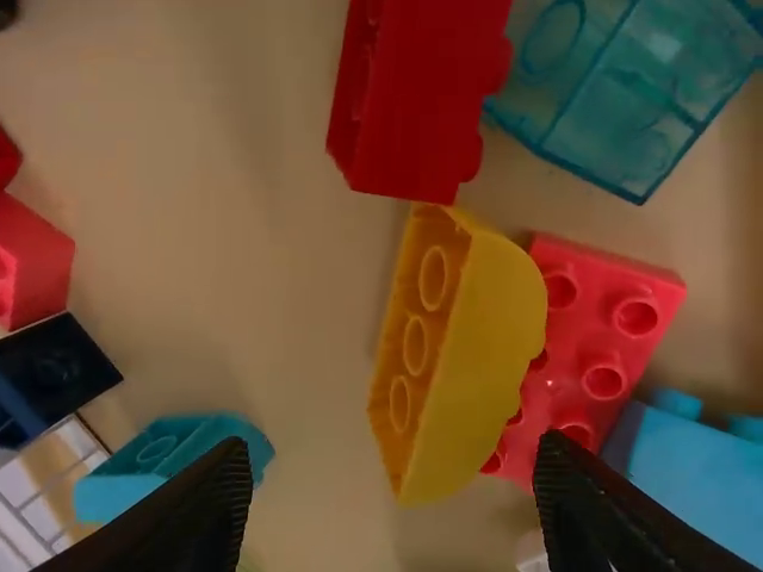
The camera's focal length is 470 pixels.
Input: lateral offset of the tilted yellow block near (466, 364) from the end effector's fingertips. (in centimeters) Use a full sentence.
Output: To line the gripper up with the tilted yellow block near (466, 364), it needs to move 1.3 cm to the right.
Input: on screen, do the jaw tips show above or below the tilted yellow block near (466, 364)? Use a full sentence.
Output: In the image, the jaw tips are below the tilted yellow block near (466, 364).
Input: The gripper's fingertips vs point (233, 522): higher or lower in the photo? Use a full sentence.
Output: In the photo, the gripper's fingertips appear higher than point (233, 522).
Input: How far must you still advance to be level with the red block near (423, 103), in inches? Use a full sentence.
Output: The fingertips would draw level with the red block near (423, 103) after a forward move of 0.4 in.
